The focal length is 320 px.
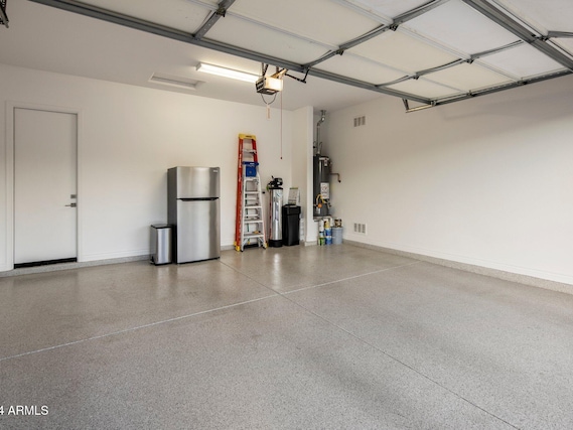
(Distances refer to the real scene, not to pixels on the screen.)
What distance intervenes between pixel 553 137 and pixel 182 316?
494 cm

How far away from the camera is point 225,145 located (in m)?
6.65

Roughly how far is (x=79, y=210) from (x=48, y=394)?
3886 millimetres

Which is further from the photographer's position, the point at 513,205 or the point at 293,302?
the point at 513,205

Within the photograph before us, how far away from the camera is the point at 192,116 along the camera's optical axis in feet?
20.5

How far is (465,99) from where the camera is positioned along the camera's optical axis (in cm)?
477

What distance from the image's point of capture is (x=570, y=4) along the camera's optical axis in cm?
213

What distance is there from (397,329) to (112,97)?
558 centimetres

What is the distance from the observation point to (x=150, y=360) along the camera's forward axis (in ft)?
8.17

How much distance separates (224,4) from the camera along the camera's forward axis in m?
2.43

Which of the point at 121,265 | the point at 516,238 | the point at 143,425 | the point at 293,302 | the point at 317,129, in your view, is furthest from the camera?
the point at 317,129

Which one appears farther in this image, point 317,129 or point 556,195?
point 317,129

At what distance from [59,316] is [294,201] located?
4.83 m

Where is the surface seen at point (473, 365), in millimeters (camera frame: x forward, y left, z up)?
(2365, -1406, -1124)

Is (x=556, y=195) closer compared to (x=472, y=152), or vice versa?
(x=556, y=195)

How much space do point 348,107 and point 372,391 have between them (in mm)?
6184

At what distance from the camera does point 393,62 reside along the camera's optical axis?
3475 millimetres

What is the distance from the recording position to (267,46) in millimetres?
3177

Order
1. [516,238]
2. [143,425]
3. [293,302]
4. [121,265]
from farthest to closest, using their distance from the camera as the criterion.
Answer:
1. [121,265]
2. [516,238]
3. [293,302]
4. [143,425]

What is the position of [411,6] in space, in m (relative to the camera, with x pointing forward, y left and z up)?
(2.34, -0.92, 1.54)

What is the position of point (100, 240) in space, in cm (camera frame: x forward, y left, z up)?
(550, 310, -42)

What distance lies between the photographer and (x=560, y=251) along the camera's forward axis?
3.99 metres

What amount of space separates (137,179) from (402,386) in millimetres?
5282
